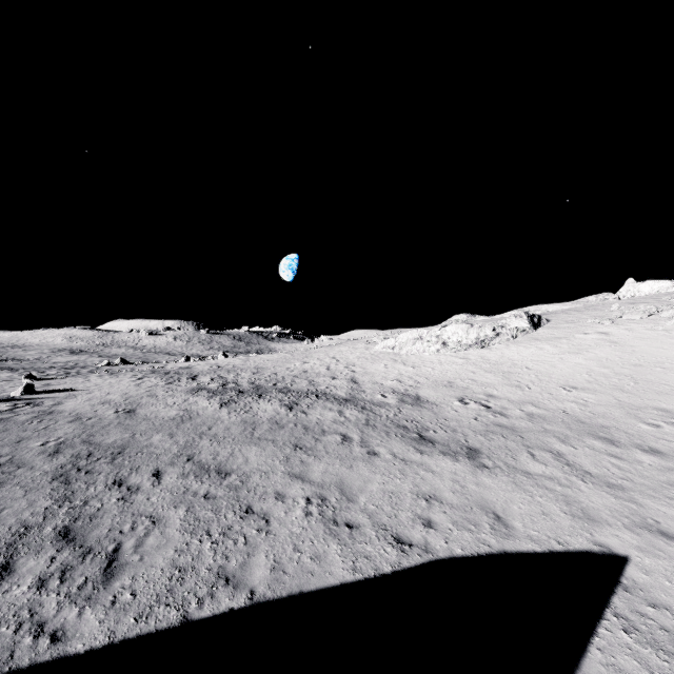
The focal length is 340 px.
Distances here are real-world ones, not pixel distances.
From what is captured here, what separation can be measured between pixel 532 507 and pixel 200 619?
28.7 ft

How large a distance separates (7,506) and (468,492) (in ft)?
41.1

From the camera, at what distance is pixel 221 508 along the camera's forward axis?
909cm

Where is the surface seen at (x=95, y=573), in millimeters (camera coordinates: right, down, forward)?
(-4869, 4763, 6789)

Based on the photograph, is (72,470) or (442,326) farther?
(442,326)

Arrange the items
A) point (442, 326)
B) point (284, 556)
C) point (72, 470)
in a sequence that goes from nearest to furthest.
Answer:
point (284, 556), point (72, 470), point (442, 326)

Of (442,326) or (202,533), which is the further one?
(442,326)

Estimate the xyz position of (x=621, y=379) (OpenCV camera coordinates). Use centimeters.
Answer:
(1585, 237, 1875)

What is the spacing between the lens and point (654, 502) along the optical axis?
9.68 m

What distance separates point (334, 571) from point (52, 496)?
793 cm

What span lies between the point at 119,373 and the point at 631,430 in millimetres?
40487

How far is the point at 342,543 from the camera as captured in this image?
26.3 feet

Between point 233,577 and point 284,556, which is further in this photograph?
point 284,556

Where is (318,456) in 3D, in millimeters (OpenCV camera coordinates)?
(-672, 4359, 12289)

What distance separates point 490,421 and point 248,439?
11.0 meters

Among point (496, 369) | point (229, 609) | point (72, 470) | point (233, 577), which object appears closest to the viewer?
point (229, 609)

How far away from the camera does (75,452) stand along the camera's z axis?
1173 cm

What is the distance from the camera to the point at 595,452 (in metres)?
12.6

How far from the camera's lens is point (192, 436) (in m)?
13.6

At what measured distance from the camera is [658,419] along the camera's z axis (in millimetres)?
14562

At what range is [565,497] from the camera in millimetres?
10000

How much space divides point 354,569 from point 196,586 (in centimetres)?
321

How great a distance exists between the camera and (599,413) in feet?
51.6
